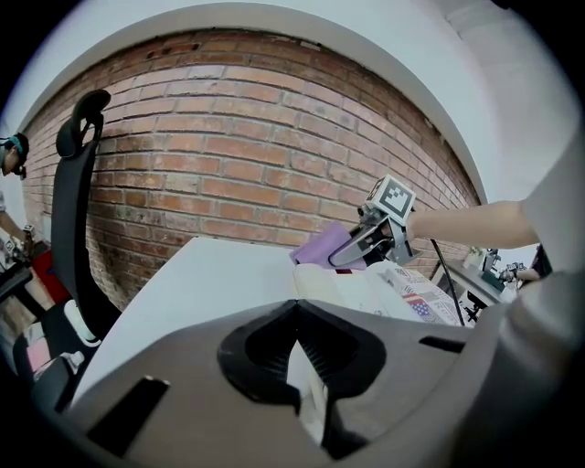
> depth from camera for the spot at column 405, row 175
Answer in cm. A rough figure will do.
46 centimetres
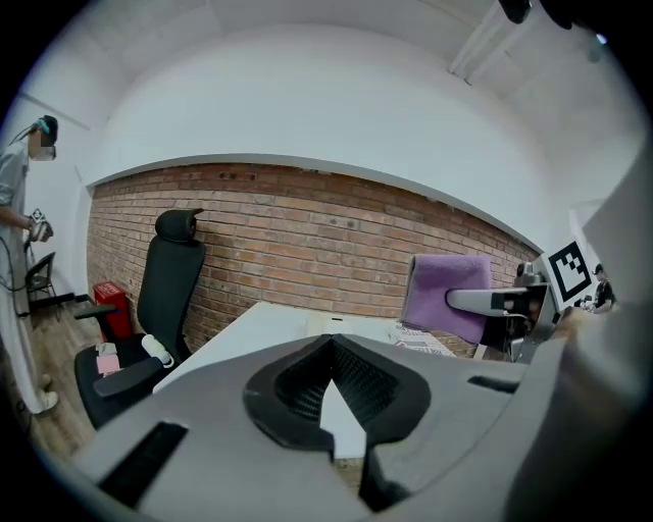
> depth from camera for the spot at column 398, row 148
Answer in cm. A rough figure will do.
59 centimetres
